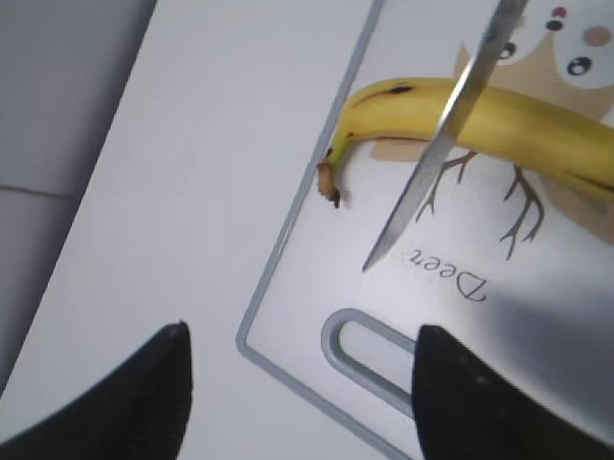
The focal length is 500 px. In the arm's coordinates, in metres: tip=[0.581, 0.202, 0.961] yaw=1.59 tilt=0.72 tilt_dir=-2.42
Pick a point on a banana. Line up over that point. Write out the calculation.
Banana: pixel (545, 137)
Spot straight below the gripper: (461, 337)
Error right in the picture ≈ 0.050 m
Error up in the picture ≈ 0.097 m
Picture right, in the arm's axes = (cos(yaw), sin(yaw)) = (cos(1.59), sin(1.59)) = (-0.019, 1.000)
Picture up, in the arm's axes = (-sin(yaw), cos(yaw)) = (-1.000, -0.019)
Move = error right × picture right + error up × picture up = 0.050 × (-0.019, 1.000) + 0.097 × (-1.000, -0.019) = (-0.098, 0.048) m
Target = tip + move = (0.581, 0.202) + (-0.098, 0.048) = (0.483, 0.250) m
Length of the move = √((-0.098)² + 0.048²) = 0.109 m
Lined up before moving (within 0.02 m)? 0.109 ≥ 0.02, so no
